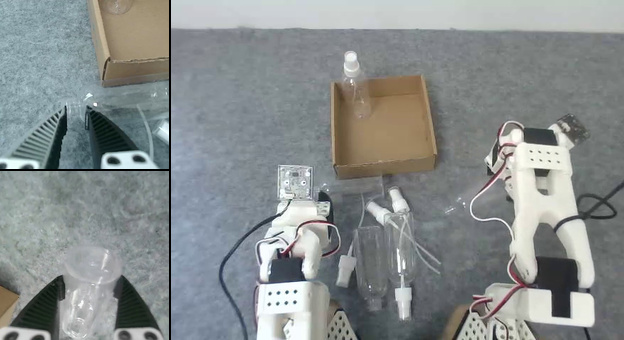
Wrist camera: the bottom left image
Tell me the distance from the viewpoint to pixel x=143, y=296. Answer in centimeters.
17.3
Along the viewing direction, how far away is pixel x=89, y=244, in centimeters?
16.5
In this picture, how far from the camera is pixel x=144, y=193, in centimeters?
14.2
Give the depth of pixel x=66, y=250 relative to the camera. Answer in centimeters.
16.9
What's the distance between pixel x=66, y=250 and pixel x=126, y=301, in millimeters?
89
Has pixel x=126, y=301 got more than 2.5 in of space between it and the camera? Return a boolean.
true
